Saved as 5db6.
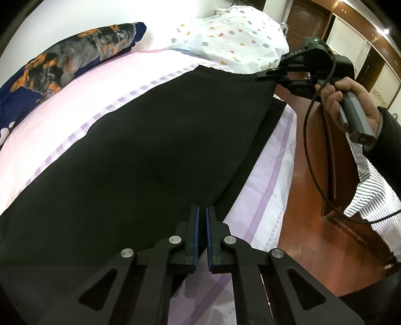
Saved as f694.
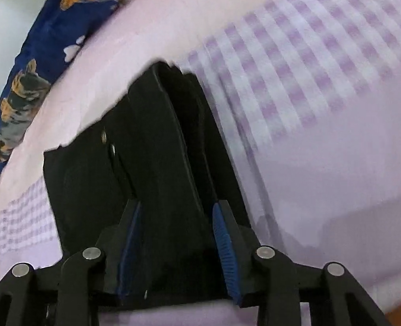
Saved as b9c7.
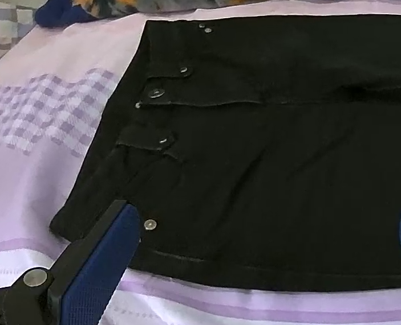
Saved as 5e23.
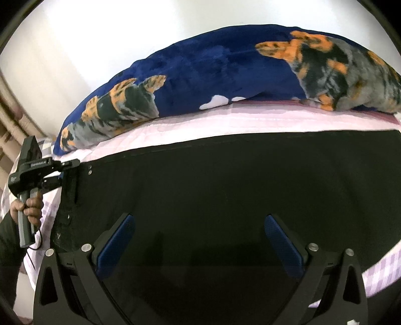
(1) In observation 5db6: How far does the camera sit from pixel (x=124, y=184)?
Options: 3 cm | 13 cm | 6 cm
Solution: 13 cm
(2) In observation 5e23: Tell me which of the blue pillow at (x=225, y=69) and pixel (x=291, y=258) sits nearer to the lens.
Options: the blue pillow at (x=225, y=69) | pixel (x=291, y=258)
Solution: pixel (x=291, y=258)
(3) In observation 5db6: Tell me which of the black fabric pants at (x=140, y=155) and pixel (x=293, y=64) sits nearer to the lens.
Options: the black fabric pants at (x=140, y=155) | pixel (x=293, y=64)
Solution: the black fabric pants at (x=140, y=155)
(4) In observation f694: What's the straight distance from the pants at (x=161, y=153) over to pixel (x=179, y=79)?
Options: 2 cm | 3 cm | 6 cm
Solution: 6 cm
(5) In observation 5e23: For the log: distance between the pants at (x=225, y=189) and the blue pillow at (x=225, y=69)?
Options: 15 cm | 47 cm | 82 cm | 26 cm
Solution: 15 cm
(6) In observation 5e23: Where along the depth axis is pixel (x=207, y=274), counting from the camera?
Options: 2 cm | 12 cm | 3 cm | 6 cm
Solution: 12 cm
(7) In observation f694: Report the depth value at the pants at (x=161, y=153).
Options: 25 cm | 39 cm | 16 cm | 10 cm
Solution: 16 cm
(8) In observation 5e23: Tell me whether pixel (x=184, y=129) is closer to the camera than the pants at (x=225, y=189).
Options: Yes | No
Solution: No
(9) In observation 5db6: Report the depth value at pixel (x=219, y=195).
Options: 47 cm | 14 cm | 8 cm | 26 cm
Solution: 14 cm
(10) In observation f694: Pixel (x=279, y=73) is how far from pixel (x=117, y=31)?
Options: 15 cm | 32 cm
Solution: 32 cm
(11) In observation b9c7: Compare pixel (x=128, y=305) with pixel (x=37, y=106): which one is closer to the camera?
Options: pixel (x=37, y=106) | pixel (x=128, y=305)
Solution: pixel (x=128, y=305)
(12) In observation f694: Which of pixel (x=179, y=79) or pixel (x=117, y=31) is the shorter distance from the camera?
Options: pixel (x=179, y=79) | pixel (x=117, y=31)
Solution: pixel (x=179, y=79)
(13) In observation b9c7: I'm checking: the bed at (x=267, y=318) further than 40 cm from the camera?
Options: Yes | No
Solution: No
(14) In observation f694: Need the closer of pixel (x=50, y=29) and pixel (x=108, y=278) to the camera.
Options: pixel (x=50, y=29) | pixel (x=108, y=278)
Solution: pixel (x=108, y=278)
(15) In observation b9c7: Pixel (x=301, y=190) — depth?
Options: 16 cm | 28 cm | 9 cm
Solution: 28 cm
